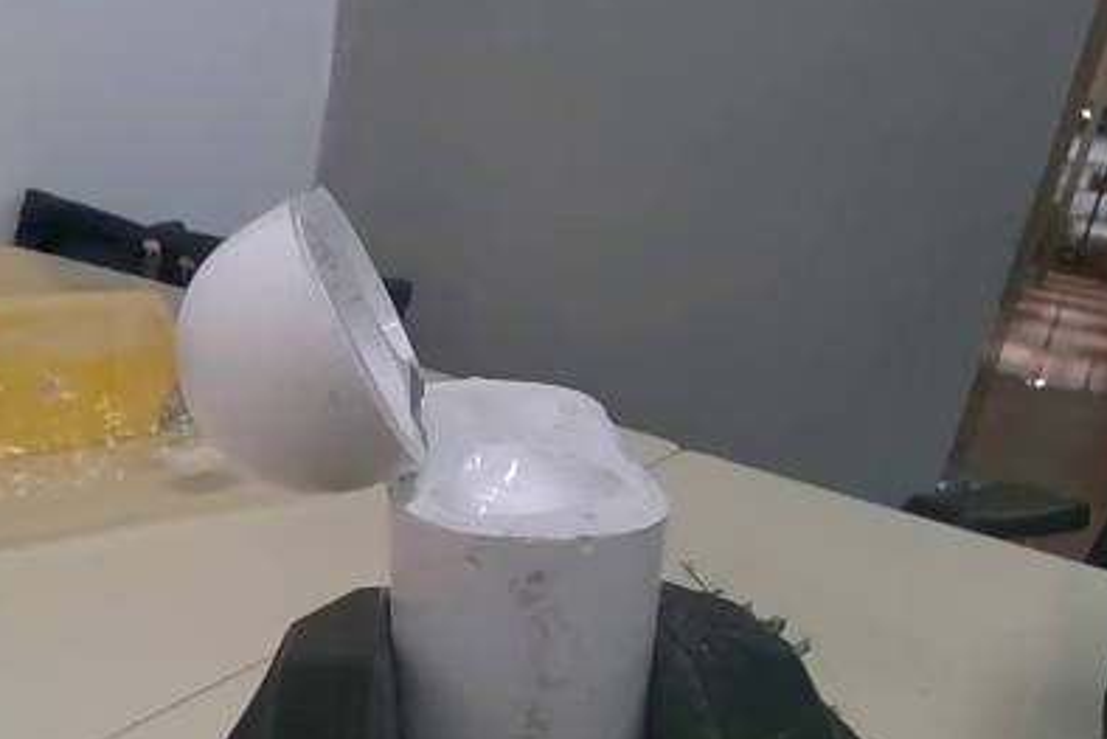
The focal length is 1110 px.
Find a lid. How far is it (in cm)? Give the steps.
Pixel: (302, 383)
Edge pixels: (230, 237), (356, 488)
Size in pixels = √((356 − 230)² + (488 − 237)²) = 281 px
True size ≈ 2.0 cm
Depth = focal length × true size / size in pixels = 1110 × 2.0 / 281 = 7.9 cm
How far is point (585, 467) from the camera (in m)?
0.08
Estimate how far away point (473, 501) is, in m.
0.08
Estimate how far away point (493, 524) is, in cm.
7.6
